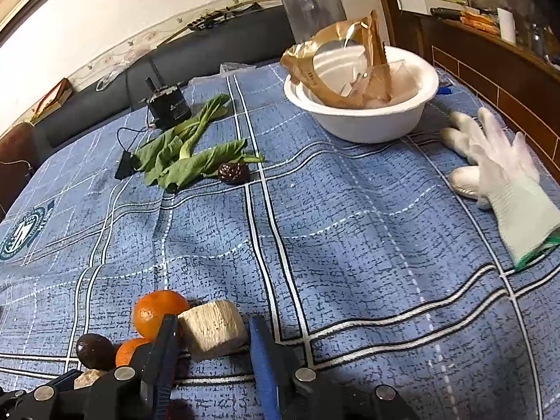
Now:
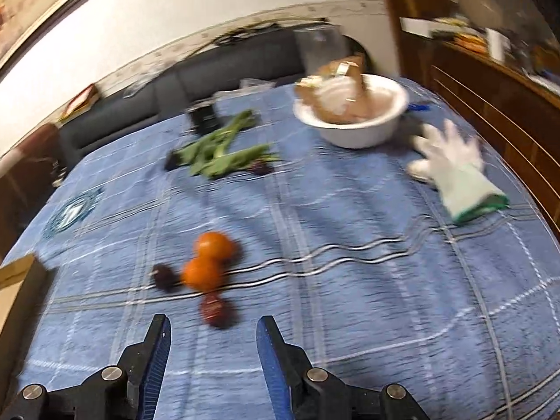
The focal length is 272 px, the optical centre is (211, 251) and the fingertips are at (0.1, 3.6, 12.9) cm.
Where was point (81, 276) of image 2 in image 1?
[19, 326]
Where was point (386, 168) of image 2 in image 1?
[418, 176]
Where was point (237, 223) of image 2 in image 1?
[199, 270]
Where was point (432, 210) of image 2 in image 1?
[488, 246]
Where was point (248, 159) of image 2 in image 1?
[219, 162]
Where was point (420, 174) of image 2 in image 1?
[467, 187]
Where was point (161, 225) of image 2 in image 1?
[101, 262]
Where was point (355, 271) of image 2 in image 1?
[384, 370]
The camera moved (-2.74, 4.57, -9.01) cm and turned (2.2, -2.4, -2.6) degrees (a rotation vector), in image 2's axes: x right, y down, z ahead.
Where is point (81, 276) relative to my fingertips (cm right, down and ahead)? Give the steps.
In image 1: (19, 326)
Lens distortion: too large to triangulate
Estimated depth ≈ 31.9 cm
Right of the camera ≈ -16.6 cm
Down from the camera ≈ 3.3 cm
From the fingertips = (right, down, depth) − fingertips = (-16.6, 3.3, 31.9) − (0.1, 3.6, 12.9) = (-16.7, -0.3, 19.0) cm
Would closing now pinch that exact spot? no
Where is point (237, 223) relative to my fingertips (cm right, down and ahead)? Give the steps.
In image 1: (199, 270)
Lens distortion: small
Without the rotation = (199, 270) rotated by (-2.2, 2.4, 2.6) degrees = (209, 280)
Disparity in y = 280 − 223 = 57 px
Pixels from centre = 280 − 251 = 29 px
Depth = (focal length × move down − pixels from centre × move ahead) ÷ disparity = (272 × 4.57 − 29 × (-9.01)) ÷ 57 = (1243.04 − (-261.29)) ÷ 57 = 1504.33 ÷ 57 = 26.4 cm
Right of the camera = (x − centre x) × depth ÷ focal length = (237 − 211) × 26.4 ÷ 272 = 2.5 cm
Down from the camera = (y − centre y) × depth ÷ focal length = (223 − 251) × 26.4 ÷ 272 = -2.7 cm
From the fingertips = (right, down, depth) − fingertips = (2.5, -2.7, 26.4) − (0.1, 3.6, 12.9) = (2.4, -6.3, 13.5) cm
Would closing now pinch that exact spot? no
